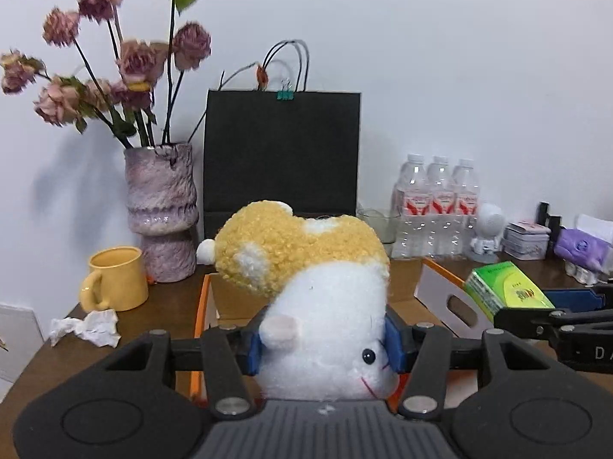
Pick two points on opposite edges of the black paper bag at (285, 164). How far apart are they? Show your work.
Real size ≈ 24.8 cm
Edges: (203, 163), (357, 166)
Size in the image = √((357 - 203)² + (166 - 163)²) = 154 px
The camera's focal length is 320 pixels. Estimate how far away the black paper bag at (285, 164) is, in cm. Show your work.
Depth = focal length × real size / size in the image = 320 × 24.8 / 154 = 51.5 cm
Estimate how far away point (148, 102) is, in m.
0.380
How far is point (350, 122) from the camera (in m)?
0.494
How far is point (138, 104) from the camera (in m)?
0.370
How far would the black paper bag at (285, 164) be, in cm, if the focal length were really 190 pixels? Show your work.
Depth = focal length × real size / size in the image = 190 × 24.8 / 154 = 30.6 cm
